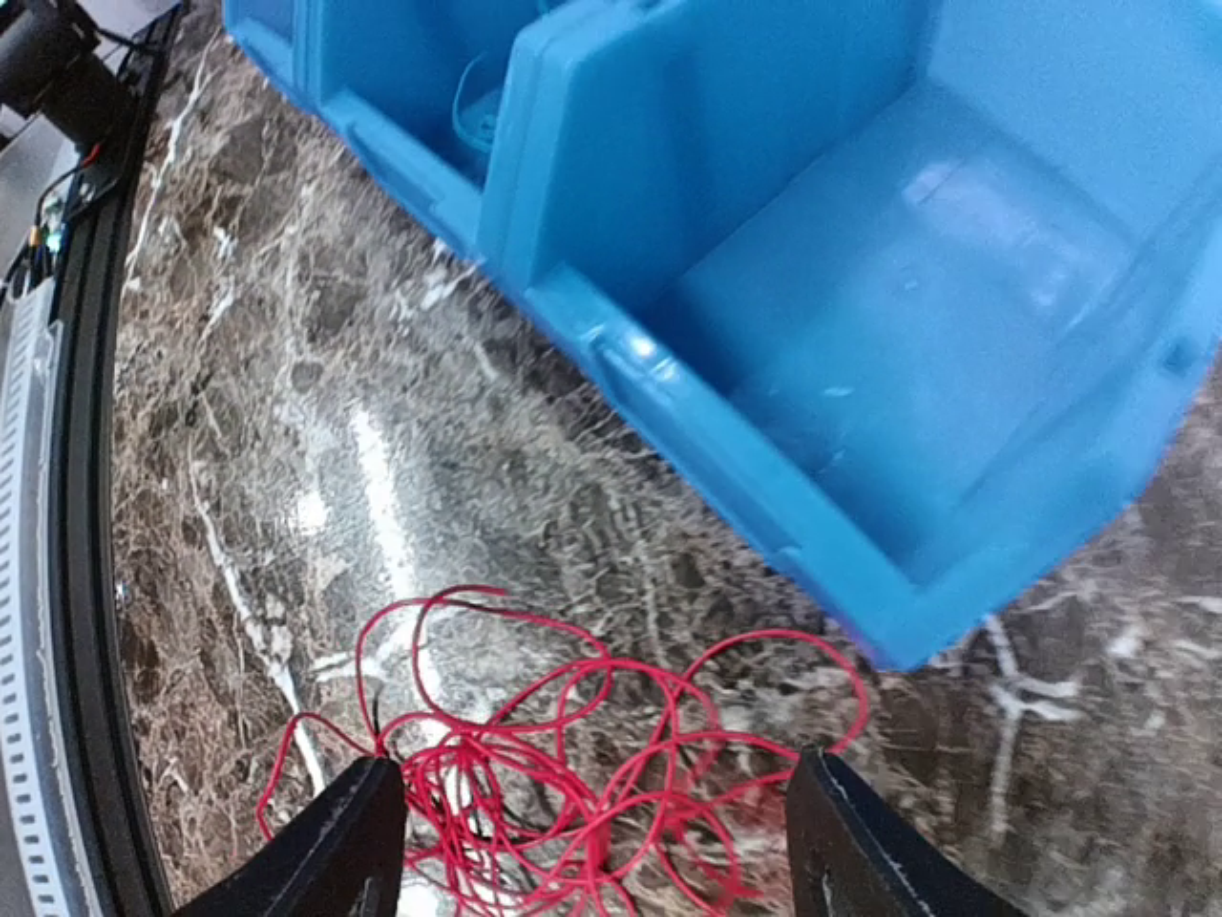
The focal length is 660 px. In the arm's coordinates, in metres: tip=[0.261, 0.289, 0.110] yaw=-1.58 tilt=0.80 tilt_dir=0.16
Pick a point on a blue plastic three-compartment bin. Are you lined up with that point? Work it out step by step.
Blue plastic three-compartment bin: pixel (881, 256)
Where the gripper would land if it went straight down: (652, 738)
Offset right in the image ≈ 0.091 m
Offset up in the image ≈ 0.160 m
Image right, in the arm's axes = (cos(yaw), sin(yaw)) = (cos(-1.58), sin(-1.58)) = (-0.009, -1.000)
Image up, in the arm's axes = (-sin(yaw), cos(yaw)) = (1.000, -0.009)
Move = offset right · image right + offset up · image up = 0.091 · (-0.009, -1.000) + 0.160 · (1.000, -0.009) = (0.159, -0.092) m
New position = tip + move = (0.261, 0.289) + (0.159, -0.092) = (0.420, 0.197) m
Distance to move = √(0.159² + (-0.092)²) = 0.184 m
Lined up (within 0.02 m)? 0.184 ≥ 0.02, so no
